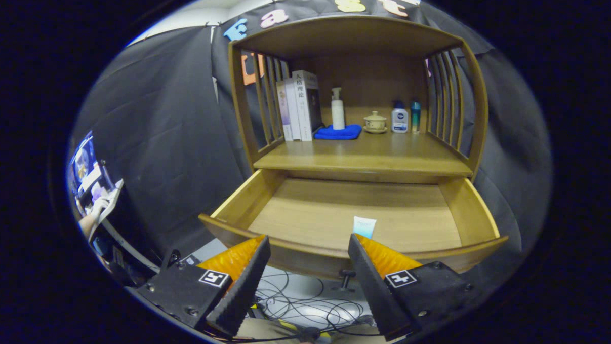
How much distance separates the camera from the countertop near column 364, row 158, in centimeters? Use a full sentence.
The countertop near column 364, row 158 lies at roughly 35.2 centimeters from the camera.

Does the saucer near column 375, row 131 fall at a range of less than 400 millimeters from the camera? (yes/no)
no

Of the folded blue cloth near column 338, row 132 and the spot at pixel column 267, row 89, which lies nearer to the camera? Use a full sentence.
For the folded blue cloth near column 338, row 132 versus the spot at pixel column 267, row 89, closer to the camera is the spot at pixel column 267, row 89.

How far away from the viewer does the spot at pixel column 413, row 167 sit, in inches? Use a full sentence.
Looking through the camera, the spot at pixel column 413, row 167 is about 11.0 inches away.

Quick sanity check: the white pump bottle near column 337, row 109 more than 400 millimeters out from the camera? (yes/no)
yes

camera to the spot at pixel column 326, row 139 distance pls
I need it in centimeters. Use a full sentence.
The spot at pixel column 326, row 139 is at a depth of 52.4 centimeters.

